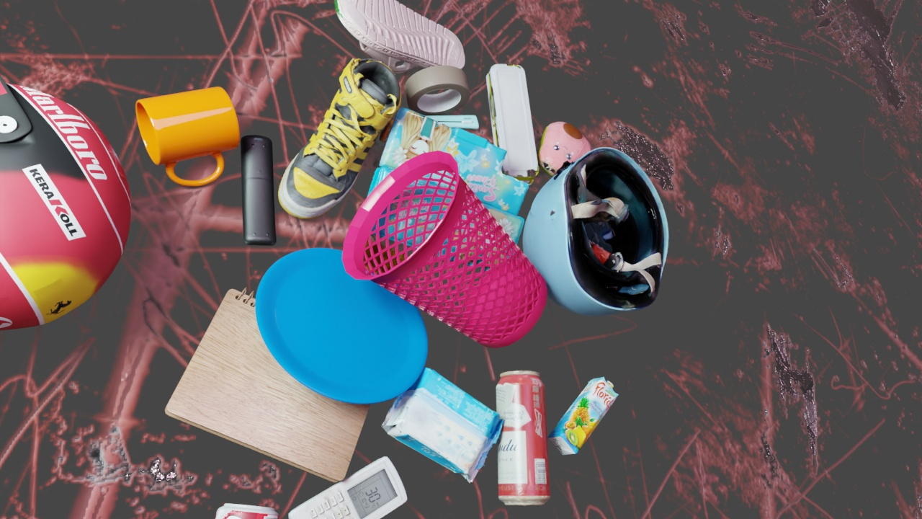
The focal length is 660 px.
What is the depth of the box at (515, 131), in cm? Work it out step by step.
Edge pixels: (503, 64), (519, 179)
Physical size across the view: about 19.0 cm
Apparent size = sqrt((519 - 503)^2 + (179 - 64)^2) = 116 px
Distance from the camera = focal length * physical size / apparent size = 660 * 19.0 / 116 = 108.1 cm
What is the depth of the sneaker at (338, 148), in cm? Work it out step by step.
Edge pixels: (385, 65), (297, 217)
Physical size across the view: about 23.2 cm
Apparent size = sqrt((385 - 297)^2 + (217 - 65)^2) = 176 px
Distance from the camera = focal length * physical size / apparent size = 660 * 23.2 / 176 = 87.0 cm
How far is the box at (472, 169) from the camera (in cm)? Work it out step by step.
Edge pixels: (384, 144), (527, 191)
Physical size across the view: about 21.2 cm
Apparent size = sqrt((527 - 384)^2 + (191 - 144)^2) = 151 px
Distance from the camera = focal length * physical size / apparent size = 660 * 21.2 / 151 = 92.7 cm
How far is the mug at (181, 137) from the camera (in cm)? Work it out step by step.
Edge pixels: (140, 135), (240, 135)
Physical size across the view: about 12.2 cm
Apparent size = 240 - 140 = 100 px
Distance from the camera = focal length * physical size / apparent size = 660 * 12.2 / 100 = 80.5 cm
